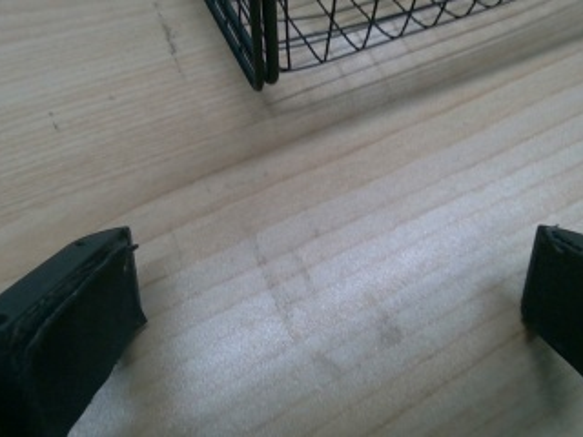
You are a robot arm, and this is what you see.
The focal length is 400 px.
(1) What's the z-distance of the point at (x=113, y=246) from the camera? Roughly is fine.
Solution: It's 8 cm away.
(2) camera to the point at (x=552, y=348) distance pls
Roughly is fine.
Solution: Maybe 8 cm.
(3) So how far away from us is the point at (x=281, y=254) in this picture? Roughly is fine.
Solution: Around 10 cm.
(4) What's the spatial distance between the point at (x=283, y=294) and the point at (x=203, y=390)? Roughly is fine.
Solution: 3 cm
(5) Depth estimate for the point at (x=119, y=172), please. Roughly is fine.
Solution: Its depth is about 12 cm.
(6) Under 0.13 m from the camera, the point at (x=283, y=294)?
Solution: yes
